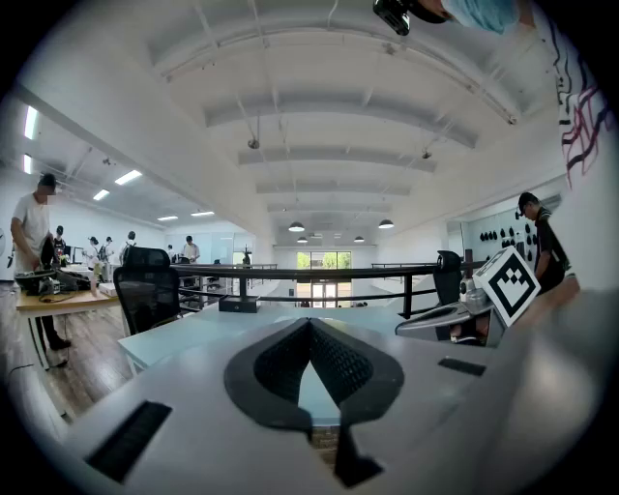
> Not the pixel distance, the real one: how far is the spot at <322, 264> from the spot at <411, 185>, in m? Leave out the unit.
4.78
> camera-to-spot at <322, 264> minus camera-to-spot at <222, 147>, in m? Leave out the unit.
3.79
> Determine whether the spot at <303, 170> or the spot at <414, 216> is closer to the camera.
spot at <303, 170>
> What distance separates the spot at <190, 182> from the camera, in m? Leave out the unit.
2.03
> What's the depth to the spot at <411, 185>, in m? Leave out the unit.
4.32
